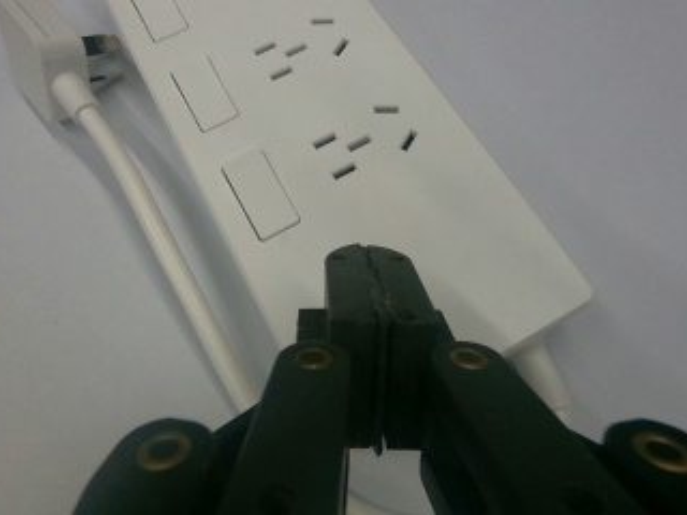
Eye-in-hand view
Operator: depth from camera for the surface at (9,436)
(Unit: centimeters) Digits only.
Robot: 14.1
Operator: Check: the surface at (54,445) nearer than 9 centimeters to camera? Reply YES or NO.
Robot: NO.
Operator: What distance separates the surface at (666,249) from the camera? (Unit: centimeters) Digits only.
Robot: 16.2
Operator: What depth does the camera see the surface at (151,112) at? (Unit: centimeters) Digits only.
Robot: 18.0
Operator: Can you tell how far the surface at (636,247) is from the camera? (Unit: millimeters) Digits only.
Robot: 162
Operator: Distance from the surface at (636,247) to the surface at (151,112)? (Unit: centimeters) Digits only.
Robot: 18.4
